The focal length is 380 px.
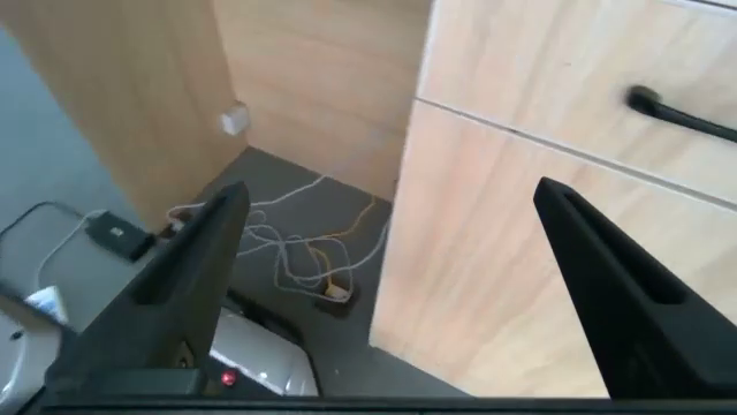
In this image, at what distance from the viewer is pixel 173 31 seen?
0.929m

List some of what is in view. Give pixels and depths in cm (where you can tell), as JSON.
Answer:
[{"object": "wooden drawer fronts", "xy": [538, 232]}, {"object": "black handle", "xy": [679, 117], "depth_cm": 25.9}]

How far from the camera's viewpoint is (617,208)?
0.343 m

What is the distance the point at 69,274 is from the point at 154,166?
36.3 centimetres

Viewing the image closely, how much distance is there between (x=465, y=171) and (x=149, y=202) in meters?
1.014

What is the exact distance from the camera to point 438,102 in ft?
1.153

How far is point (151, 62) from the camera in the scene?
91.5 cm

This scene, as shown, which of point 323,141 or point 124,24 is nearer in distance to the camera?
point 124,24

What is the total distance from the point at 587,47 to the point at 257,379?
0.748m

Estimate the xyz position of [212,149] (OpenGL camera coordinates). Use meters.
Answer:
(-0.509, 0.187, -1.223)

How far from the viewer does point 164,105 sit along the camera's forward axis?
997 millimetres

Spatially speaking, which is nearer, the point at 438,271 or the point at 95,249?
the point at 438,271

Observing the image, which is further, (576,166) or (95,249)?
(95,249)

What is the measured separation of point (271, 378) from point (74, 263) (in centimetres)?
70.6

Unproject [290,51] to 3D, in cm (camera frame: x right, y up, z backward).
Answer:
(-20.7, 40.9, -99.3)

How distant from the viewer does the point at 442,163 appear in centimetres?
40.2

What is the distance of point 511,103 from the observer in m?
0.320

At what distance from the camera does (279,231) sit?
1187 millimetres
